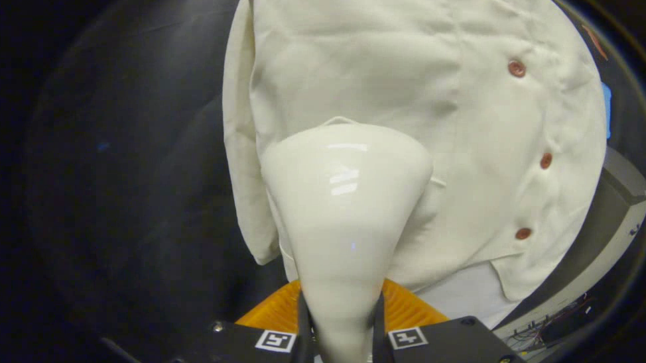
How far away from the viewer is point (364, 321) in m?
0.089

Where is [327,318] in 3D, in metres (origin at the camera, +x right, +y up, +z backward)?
(0.000, -0.083, -0.090)

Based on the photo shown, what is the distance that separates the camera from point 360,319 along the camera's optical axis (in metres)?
0.088

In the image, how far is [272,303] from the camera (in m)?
0.097

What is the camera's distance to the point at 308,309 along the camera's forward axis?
3.82 inches

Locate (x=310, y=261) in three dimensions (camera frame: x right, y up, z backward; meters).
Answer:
(-0.007, -0.045, -0.098)

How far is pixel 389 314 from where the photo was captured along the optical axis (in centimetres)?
8.0

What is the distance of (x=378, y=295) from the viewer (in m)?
0.097

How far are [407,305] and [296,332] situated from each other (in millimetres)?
59

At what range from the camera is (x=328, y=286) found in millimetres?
93

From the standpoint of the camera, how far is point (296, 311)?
9.1 cm

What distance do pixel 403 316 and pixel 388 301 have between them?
18 mm

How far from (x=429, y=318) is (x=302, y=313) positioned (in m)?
0.063

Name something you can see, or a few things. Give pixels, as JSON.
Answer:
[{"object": "cream button-up shirt", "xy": [380, 60]}, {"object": "glossy white garment steamer", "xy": [343, 206]}]
